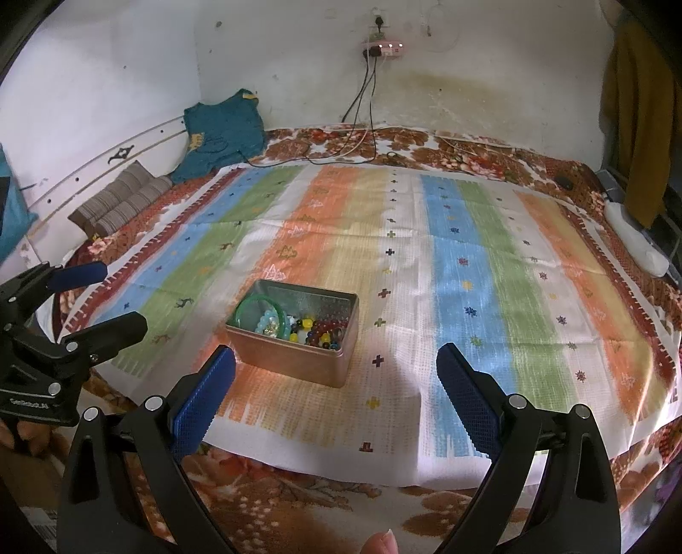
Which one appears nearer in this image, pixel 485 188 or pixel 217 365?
pixel 217 365

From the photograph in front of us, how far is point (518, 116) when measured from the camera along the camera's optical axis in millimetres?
788

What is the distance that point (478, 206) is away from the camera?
0.617 metres

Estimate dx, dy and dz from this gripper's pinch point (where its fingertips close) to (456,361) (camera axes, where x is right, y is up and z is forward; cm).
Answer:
(4.7, 0.3, -3.3)

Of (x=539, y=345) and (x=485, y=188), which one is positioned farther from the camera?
(x=485, y=188)

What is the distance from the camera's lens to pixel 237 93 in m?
1.013

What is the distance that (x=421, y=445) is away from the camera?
0.204 m

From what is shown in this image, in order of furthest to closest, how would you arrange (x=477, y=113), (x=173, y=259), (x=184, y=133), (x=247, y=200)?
(x=184, y=133) > (x=477, y=113) > (x=247, y=200) > (x=173, y=259)

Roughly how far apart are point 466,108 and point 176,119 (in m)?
1.360

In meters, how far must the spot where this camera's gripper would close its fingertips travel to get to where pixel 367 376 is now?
0.184

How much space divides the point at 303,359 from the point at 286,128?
1193 mm

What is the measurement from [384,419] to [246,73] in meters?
1.468

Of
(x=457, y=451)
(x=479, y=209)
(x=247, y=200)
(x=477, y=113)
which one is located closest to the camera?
(x=457, y=451)

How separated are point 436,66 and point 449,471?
4.106 feet

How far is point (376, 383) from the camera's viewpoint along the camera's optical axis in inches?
11.08

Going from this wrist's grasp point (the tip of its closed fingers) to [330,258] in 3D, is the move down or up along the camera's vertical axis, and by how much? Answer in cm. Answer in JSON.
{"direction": "up", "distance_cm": 7.3}

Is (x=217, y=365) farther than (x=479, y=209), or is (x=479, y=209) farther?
(x=479, y=209)

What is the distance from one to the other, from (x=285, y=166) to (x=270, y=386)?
0.779 m

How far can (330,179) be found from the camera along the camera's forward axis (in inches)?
28.90

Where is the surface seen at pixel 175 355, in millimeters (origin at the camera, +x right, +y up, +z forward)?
(-231, -107, 304)

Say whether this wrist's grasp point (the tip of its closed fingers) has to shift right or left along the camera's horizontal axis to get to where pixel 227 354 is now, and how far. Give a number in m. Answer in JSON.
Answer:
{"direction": "left", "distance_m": 0.050}

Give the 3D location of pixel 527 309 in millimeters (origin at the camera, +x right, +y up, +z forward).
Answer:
(317, -52, 360)

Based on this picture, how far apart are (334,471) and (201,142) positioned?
1227 mm

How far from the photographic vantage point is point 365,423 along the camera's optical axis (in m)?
0.241

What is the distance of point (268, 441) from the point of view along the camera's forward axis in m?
0.223

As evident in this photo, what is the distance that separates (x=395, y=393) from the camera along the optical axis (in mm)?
266

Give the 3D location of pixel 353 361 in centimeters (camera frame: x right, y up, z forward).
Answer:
(1.6, -10.2, 31.4)
